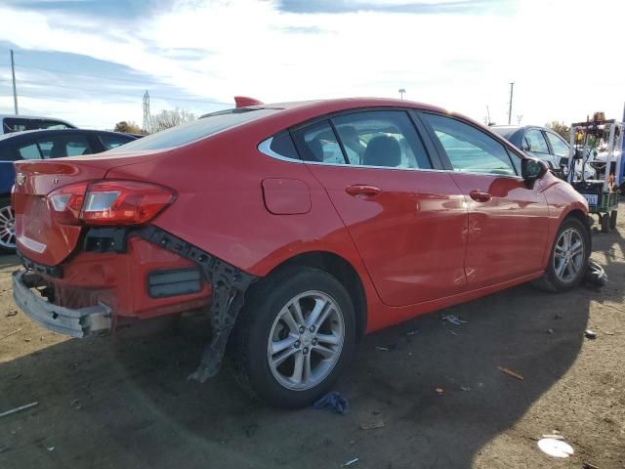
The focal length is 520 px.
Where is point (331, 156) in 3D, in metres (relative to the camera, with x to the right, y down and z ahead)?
(0.11, -0.46, 3.09)

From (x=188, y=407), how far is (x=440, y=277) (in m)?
1.85

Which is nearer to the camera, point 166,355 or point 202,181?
point 202,181

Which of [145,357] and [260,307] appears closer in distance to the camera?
[260,307]

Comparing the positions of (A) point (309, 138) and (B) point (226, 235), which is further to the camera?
(A) point (309, 138)

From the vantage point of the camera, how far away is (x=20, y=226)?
3172 millimetres

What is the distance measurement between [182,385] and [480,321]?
249 cm

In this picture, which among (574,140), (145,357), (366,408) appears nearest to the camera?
(366,408)

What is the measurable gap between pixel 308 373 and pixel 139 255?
119 cm

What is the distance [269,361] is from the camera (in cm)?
276

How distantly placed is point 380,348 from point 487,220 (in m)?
1.24

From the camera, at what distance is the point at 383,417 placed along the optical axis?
9.43ft

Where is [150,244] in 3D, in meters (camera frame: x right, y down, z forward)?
(-0.76, 0.05, 2.43)

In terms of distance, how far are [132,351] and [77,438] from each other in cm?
108

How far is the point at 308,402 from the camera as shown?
9.71 ft

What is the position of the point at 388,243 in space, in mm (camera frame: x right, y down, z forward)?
(468, 57, 3203)

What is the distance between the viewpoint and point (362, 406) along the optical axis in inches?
118

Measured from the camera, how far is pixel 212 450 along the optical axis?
2.57 meters

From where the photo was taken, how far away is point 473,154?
4016mm

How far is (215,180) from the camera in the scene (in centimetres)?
259

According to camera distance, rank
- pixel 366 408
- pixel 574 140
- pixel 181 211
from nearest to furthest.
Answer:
pixel 181 211 < pixel 366 408 < pixel 574 140

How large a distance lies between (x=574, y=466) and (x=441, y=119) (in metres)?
2.44

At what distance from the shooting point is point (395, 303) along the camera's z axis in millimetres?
3365
